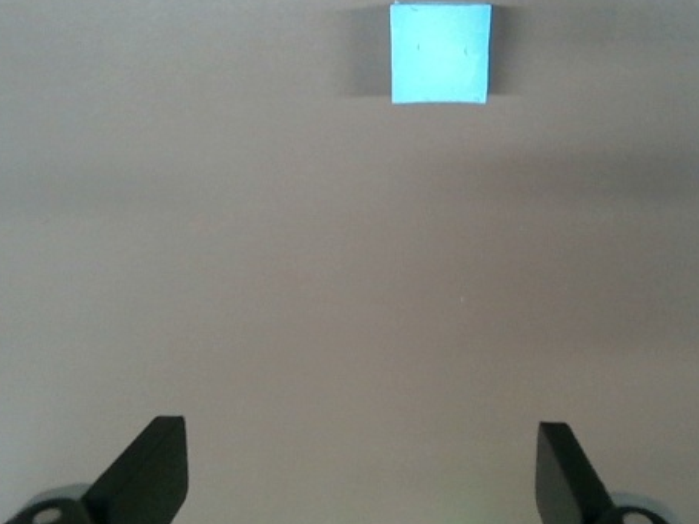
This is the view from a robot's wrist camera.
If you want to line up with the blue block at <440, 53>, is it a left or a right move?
Right.
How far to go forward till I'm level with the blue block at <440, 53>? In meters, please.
0.216 meters.
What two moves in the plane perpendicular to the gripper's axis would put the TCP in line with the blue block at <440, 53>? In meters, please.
Right by 0.035 meters, up by 0.153 meters.
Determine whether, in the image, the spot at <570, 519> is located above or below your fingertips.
Below.
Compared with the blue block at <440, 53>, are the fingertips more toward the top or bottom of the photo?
Bottom.
